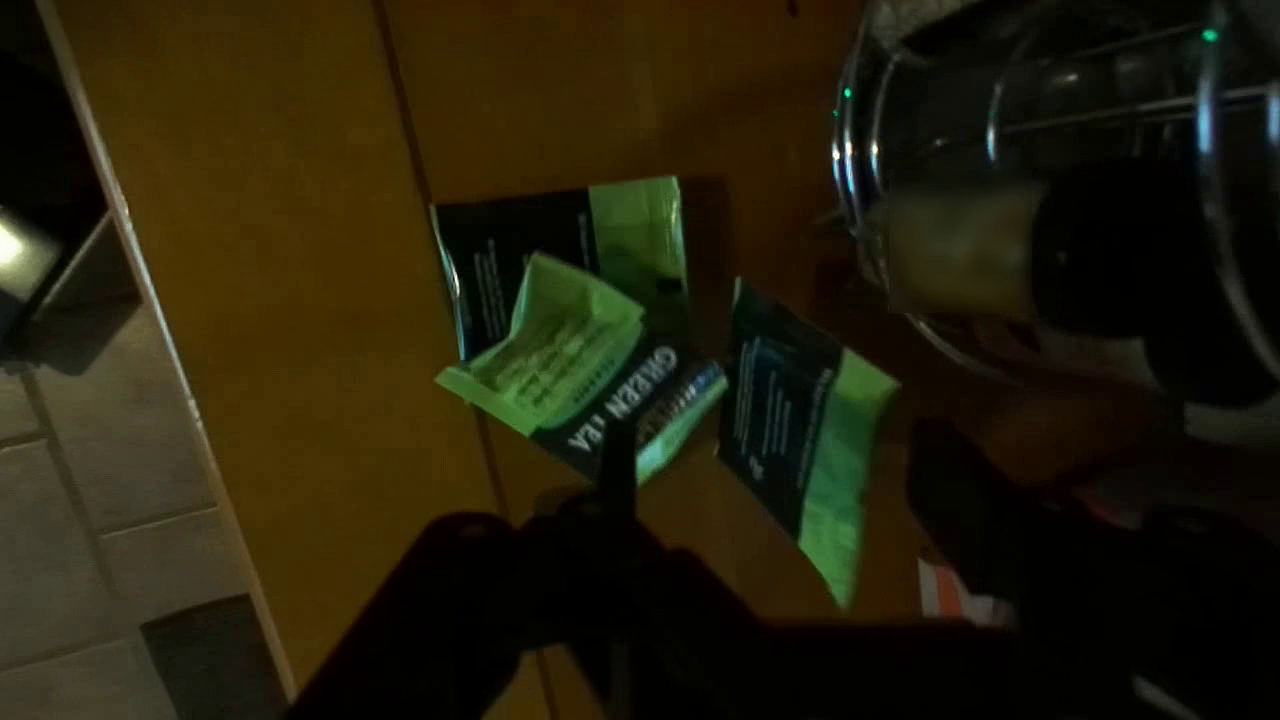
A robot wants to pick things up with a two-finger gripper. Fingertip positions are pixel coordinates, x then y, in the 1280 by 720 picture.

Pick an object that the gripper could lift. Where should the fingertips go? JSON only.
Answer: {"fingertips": [[592, 460], [655, 274]]}

